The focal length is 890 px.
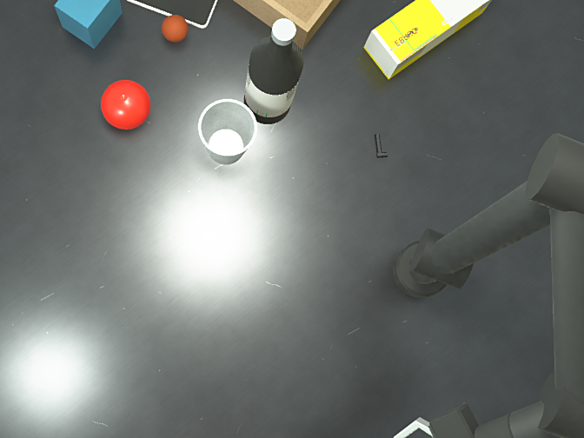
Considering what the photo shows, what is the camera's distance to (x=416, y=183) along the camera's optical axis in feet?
4.70

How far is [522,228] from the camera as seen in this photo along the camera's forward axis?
93.5cm

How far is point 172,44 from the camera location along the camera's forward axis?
143.5 cm

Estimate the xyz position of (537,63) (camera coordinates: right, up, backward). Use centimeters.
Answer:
(40.8, 25.8, -149.1)

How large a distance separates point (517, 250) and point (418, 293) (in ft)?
0.62

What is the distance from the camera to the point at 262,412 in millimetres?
1347

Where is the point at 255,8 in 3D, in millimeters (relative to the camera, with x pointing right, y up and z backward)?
(-59, 337, -1430)

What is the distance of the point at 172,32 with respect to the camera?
1.40 meters

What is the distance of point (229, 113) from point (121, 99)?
16.4cm

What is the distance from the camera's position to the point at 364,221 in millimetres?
1415

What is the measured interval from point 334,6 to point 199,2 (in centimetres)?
21.9

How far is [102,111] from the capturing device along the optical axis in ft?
4.46

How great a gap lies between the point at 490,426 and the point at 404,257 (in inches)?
17.53

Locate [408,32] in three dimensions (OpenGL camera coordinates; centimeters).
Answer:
(18.1, 29.2, -140.0)

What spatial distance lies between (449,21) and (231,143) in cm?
39.4

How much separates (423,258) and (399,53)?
35.0 centimetres

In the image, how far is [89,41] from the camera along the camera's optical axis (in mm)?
1395

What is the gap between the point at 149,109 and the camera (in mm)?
1376
